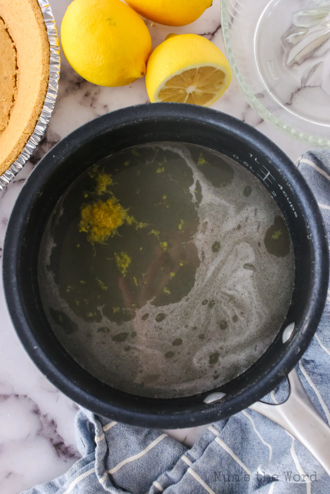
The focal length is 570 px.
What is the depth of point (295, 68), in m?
0.418
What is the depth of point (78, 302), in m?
0.398
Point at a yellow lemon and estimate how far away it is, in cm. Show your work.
Location: (187, 70)
Endpoints: (146, 71), (229, 70)
Size in the image = √((229 − 146)² + (71 − 70)²) = 83 px
True size ≈ 5.7 cm
Distance = focal length × true size ÷ size in the image = 570 × 5.7 ÷ 83 = 39.1 cm
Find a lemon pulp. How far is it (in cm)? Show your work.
Location: (193, 86)
Endpoints: (158, 95), (224, 78)
Size in the image = √((224 − 158)² + (95 − 78)²) = 68 px
True size ≈ 4.8 cm
Distance = focal length × true size ÷ size in the image = 570 × 4.8 ÷ 68 = 40.2 cm
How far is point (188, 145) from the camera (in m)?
0.402
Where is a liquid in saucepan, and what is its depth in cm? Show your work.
Location: (167, 269)
Endpoints: (60, 340), (272, 200)
Size in the image = √((272 − 60)² + (340 − 200)²) = 254 px
True size ≈ 17.7 cm
Distance = focal length × true size ÷ size in the image = 570 × 17.7 ÷ 254 = 39.7 cm
